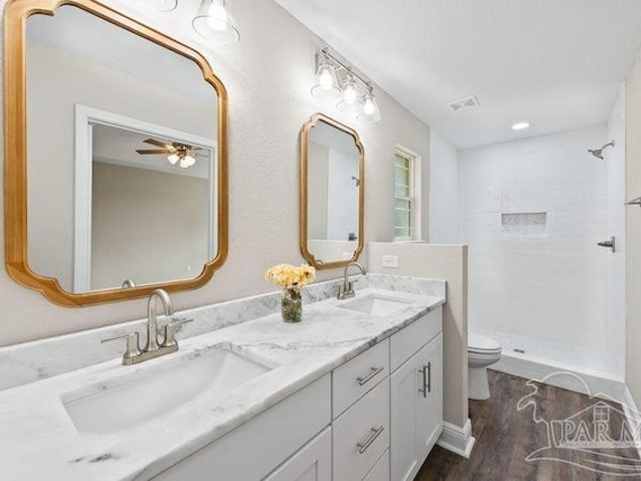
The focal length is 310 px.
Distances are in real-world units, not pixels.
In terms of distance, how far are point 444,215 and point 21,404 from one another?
3416mm

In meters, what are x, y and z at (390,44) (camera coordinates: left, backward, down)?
(-0.41, -1.79, -1.14)

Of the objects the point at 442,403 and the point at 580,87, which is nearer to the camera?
the point at 442,403

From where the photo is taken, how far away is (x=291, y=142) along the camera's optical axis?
161 centimetres

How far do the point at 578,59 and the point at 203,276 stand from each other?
247 cm

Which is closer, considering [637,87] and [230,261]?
[230,261]

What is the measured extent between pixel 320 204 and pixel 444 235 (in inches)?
83.7

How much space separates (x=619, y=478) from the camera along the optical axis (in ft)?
4.93

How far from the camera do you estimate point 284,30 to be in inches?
61.6

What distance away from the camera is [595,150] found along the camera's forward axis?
2738mm

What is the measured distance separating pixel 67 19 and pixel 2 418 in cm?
104

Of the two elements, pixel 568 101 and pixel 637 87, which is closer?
pixel 637 87

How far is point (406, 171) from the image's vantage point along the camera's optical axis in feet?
9.27

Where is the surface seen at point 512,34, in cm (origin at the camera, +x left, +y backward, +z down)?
(-105, -163, -112)

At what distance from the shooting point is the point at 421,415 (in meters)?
1.53

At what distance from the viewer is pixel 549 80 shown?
6.85ft

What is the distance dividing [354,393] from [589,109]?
309 cm

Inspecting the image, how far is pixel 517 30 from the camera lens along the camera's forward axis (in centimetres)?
161

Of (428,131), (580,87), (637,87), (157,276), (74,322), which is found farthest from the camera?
(428,131)

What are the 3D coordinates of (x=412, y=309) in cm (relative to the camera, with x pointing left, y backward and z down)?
(-47, -153, 34)

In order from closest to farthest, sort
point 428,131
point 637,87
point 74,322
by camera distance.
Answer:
point 74,322 → point 637,87 → point 428,131

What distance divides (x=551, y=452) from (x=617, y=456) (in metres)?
0.36

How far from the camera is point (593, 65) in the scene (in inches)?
73.8
